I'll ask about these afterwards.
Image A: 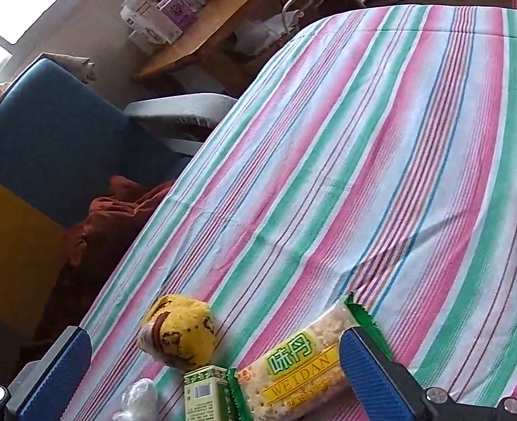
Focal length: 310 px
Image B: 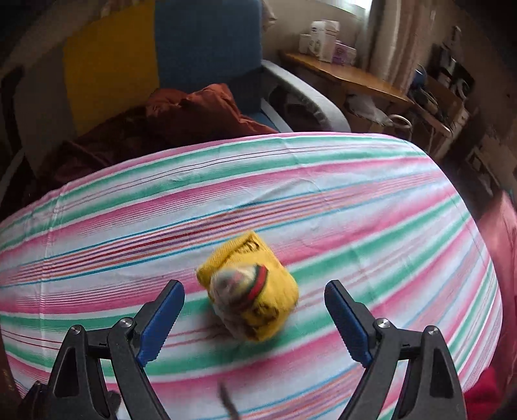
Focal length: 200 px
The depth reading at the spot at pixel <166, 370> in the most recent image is 11 centimeters.
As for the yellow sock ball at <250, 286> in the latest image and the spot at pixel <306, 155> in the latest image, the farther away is the spot at pixel <306, 155> in the latest image.
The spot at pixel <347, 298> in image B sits 9 centimeters from the camera.
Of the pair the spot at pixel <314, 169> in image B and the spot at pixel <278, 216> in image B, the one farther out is the spot at pixel <314, 169> in image B.
